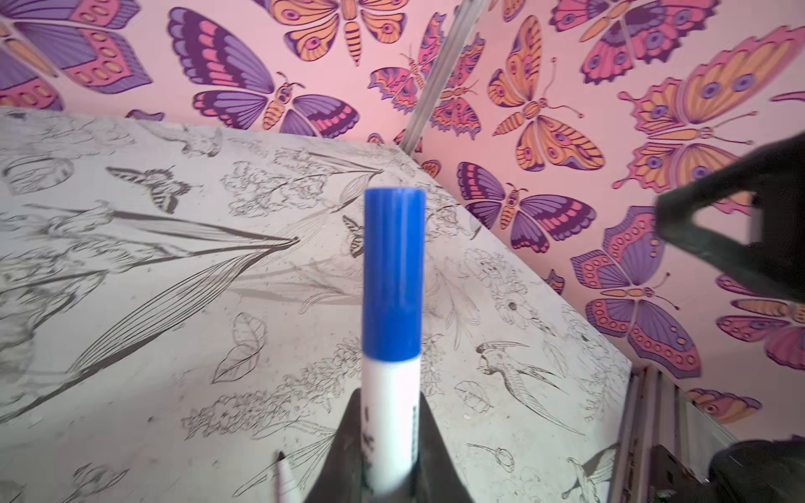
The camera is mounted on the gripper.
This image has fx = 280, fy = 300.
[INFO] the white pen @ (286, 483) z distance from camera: 20 cm
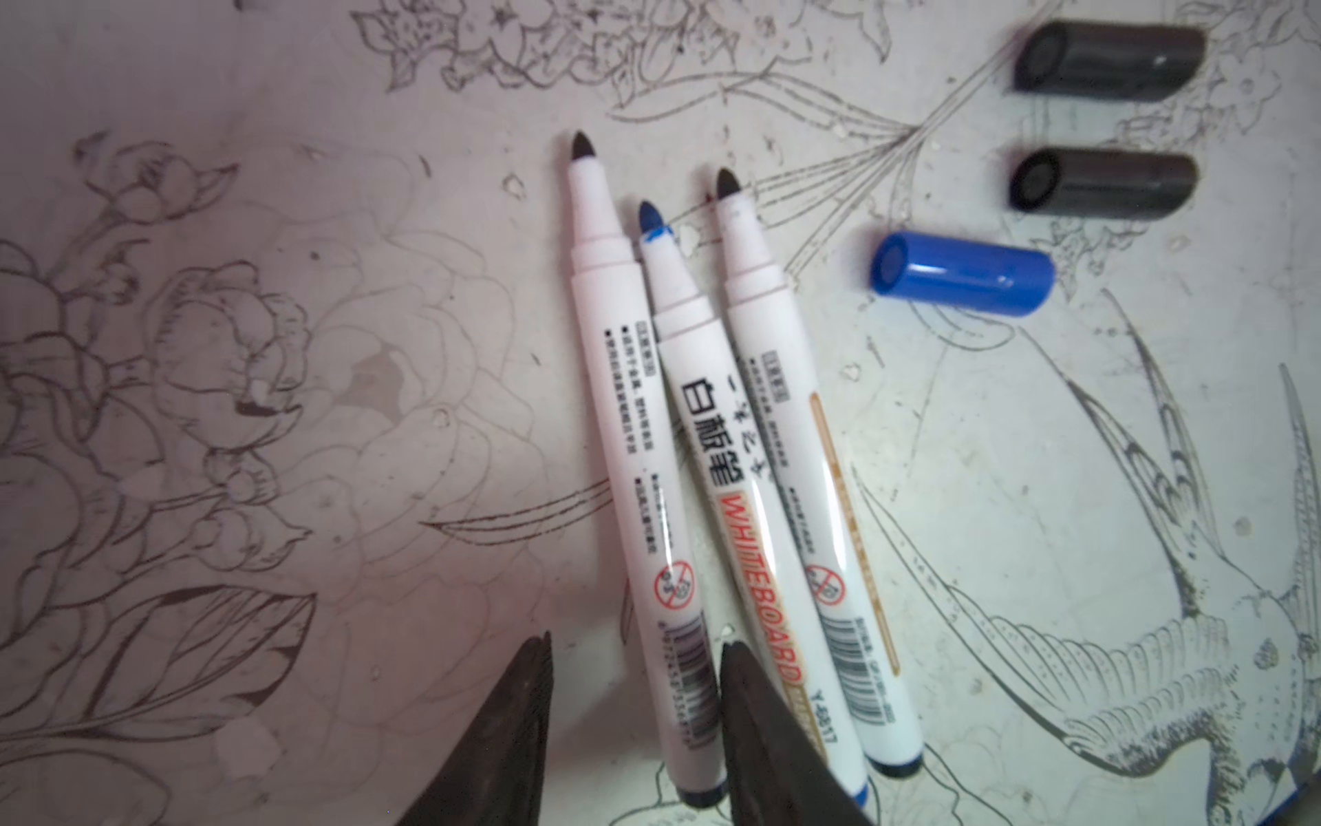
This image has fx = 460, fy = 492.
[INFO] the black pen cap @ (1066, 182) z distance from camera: 10 cm
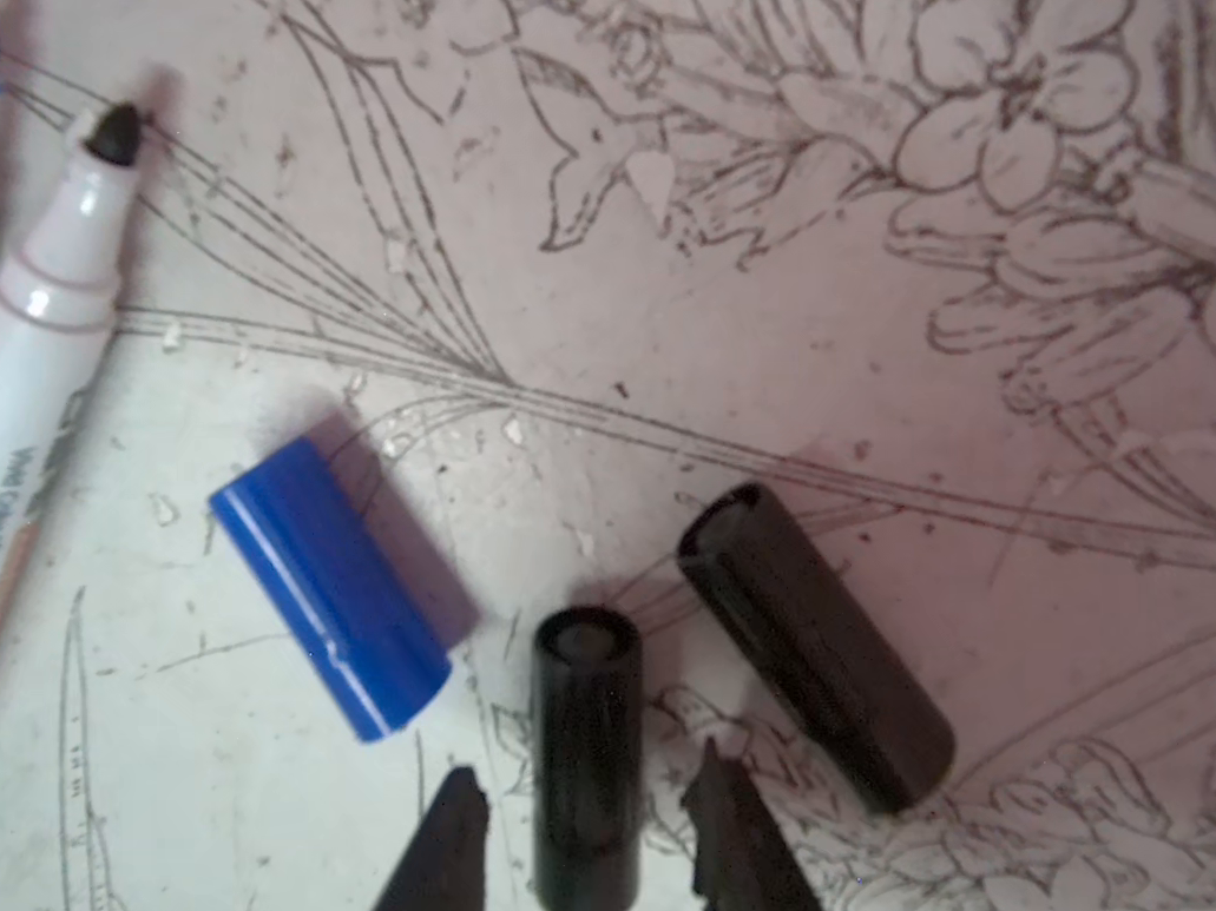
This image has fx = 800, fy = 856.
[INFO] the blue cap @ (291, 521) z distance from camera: 9 cm
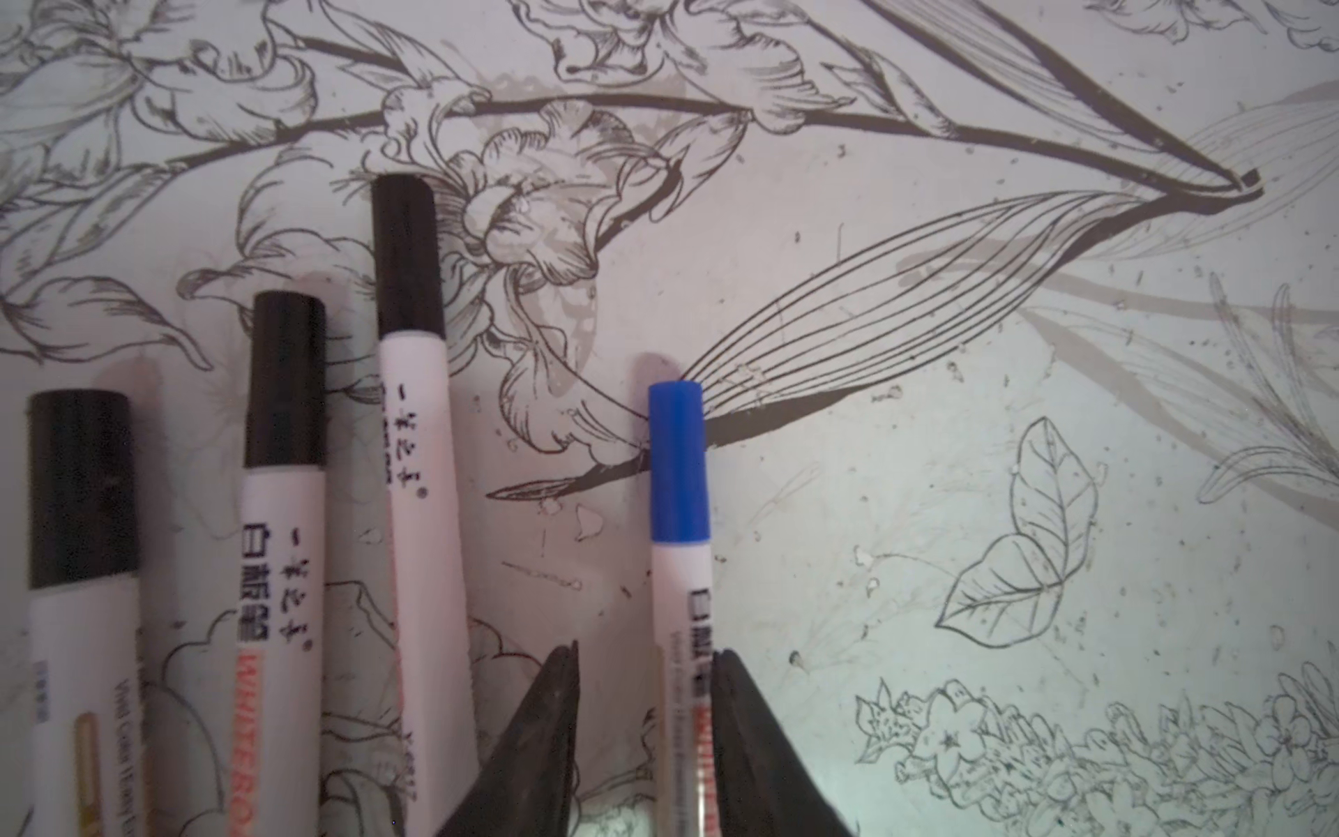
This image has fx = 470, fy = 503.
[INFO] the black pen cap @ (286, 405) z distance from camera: 10 cm
